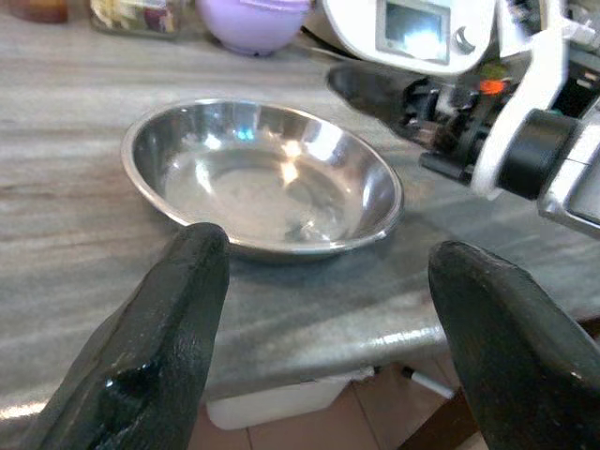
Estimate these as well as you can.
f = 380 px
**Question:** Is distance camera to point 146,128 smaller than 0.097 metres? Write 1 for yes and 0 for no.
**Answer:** 0

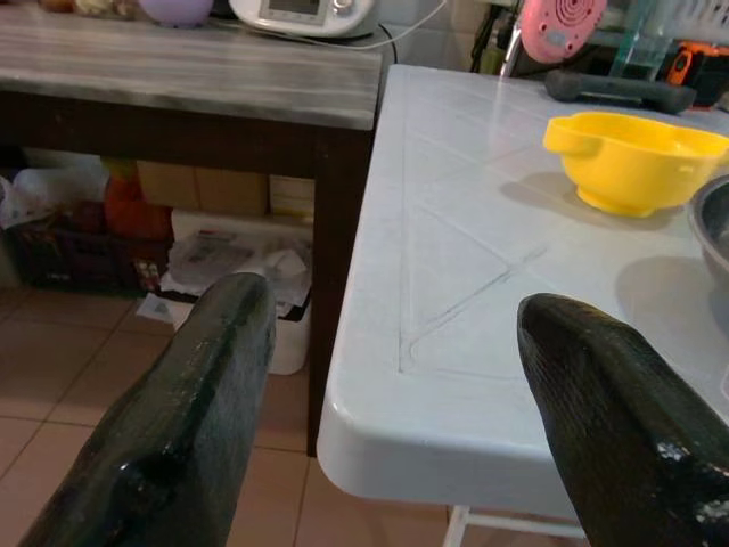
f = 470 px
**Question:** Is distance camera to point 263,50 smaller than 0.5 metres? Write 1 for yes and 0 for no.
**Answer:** 0

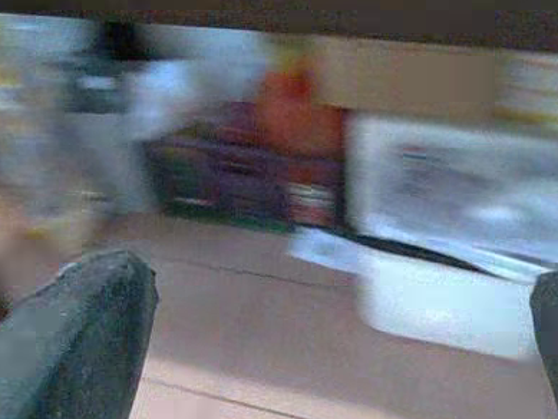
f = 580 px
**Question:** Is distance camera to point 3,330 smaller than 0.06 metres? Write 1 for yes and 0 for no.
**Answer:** 0

